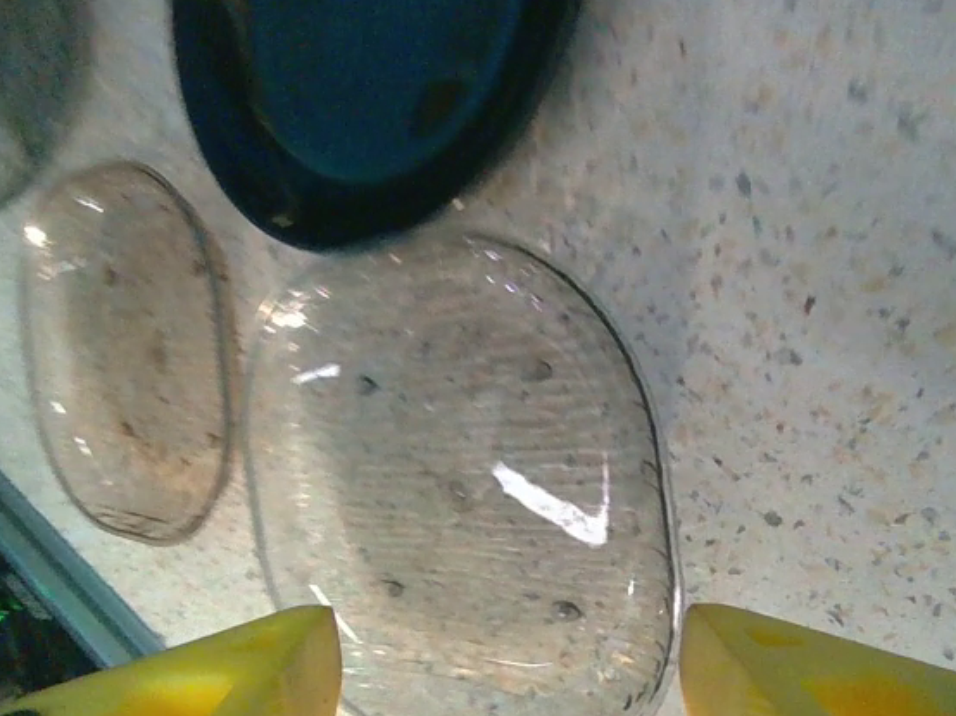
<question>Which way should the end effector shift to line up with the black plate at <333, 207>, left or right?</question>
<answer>left</answer>
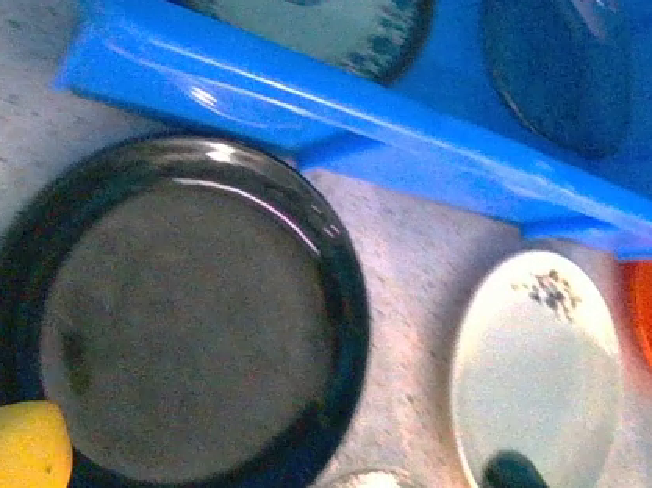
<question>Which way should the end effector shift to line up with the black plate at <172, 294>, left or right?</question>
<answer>left</answer>
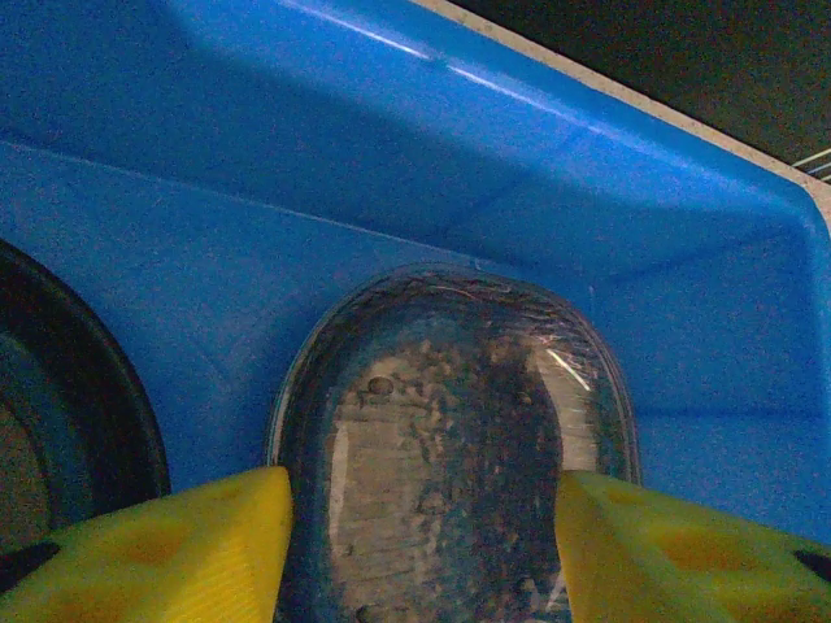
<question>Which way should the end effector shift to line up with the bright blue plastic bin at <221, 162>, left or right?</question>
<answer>left</answer>
